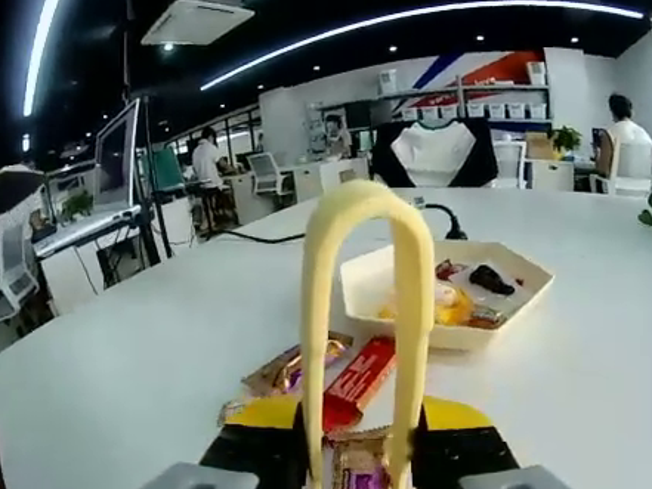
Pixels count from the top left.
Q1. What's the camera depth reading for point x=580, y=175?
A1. Depth: 193.3 centimetres.

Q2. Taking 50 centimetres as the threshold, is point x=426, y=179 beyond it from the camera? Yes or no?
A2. Yes

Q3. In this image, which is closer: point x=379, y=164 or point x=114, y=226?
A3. Looks like point x=114, y=226.

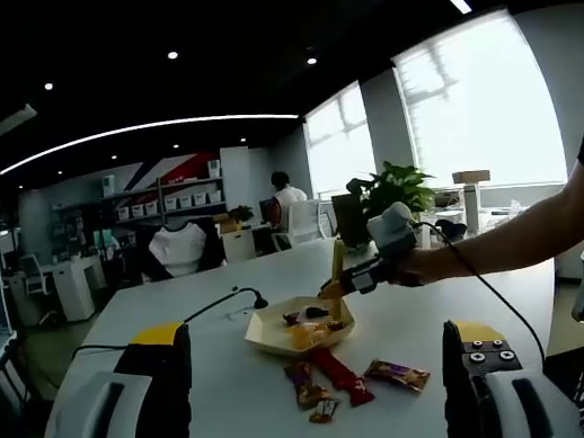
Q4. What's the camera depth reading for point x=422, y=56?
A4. Depth: 188.1 centimetres.

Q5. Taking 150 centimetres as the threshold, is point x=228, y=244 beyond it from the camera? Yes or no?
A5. Yes

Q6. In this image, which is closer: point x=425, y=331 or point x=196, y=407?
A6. Looks like point x=196, y=407.

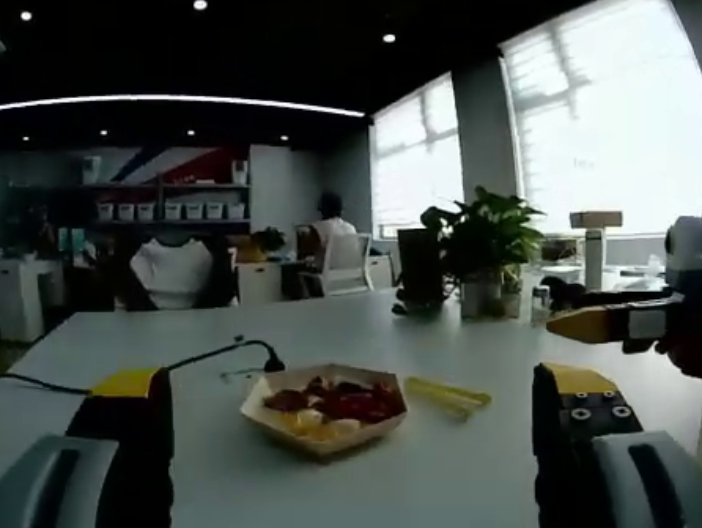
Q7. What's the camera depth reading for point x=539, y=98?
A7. Depth: 204.7 centimetres.

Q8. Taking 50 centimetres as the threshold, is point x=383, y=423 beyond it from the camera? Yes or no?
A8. No

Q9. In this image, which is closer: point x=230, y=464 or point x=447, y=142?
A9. Looks like point x=230, y=464.

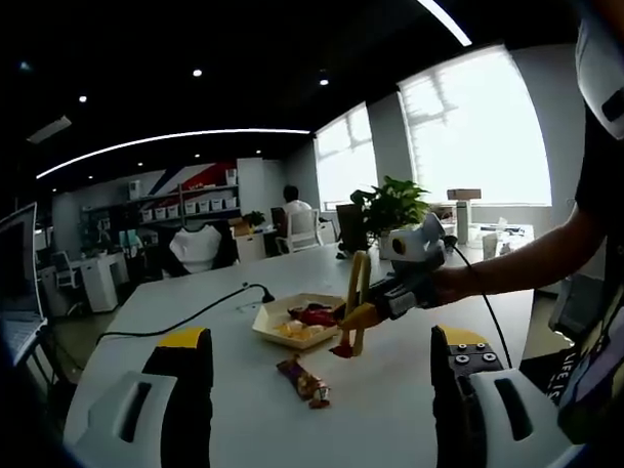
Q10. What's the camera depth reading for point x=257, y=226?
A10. Depth: 330.1 centimetres.

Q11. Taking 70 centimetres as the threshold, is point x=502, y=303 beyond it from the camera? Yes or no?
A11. No

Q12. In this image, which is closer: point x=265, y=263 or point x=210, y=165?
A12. Looks like point x=265, y=263.

